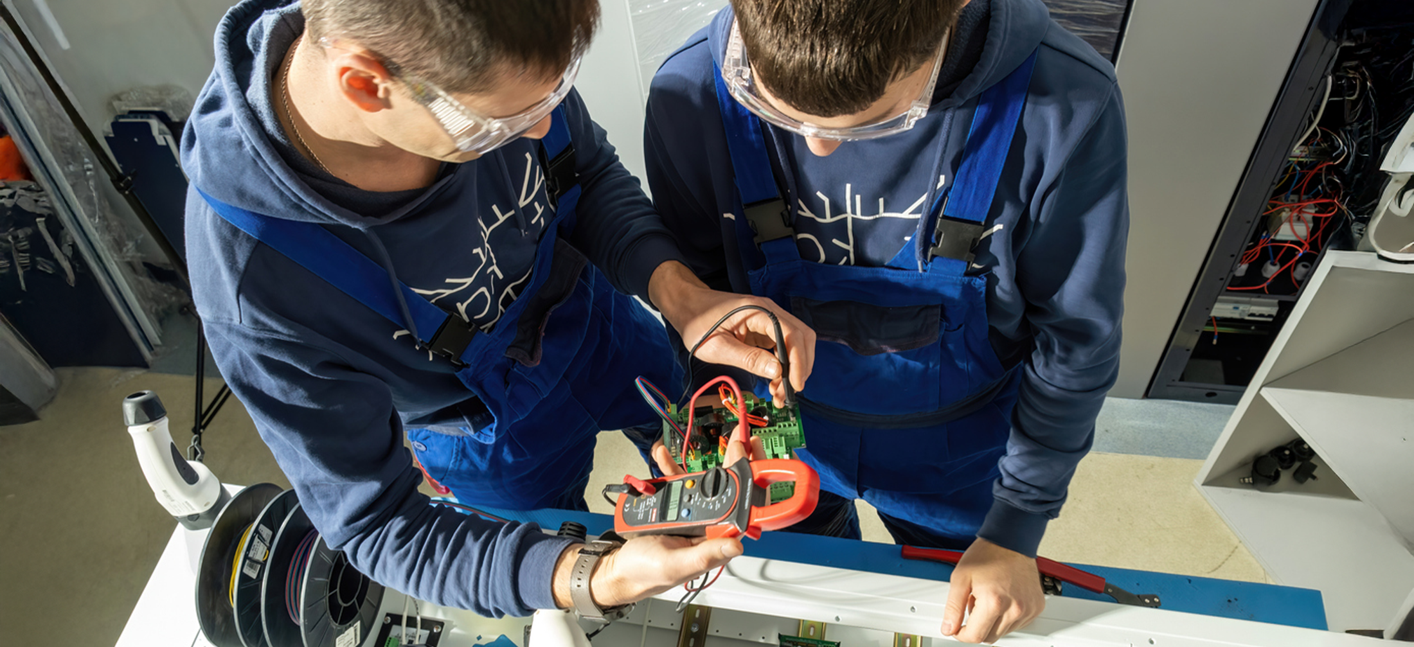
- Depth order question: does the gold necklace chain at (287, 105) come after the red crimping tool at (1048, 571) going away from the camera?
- No.
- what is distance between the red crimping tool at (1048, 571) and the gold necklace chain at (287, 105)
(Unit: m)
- Around 0.760 m.
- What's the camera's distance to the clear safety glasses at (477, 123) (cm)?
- Around 63.9 cm.
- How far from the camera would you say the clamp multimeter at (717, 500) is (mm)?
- Around 729 mm.
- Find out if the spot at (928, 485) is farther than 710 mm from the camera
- Yes.
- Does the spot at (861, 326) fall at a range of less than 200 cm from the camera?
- Yes.
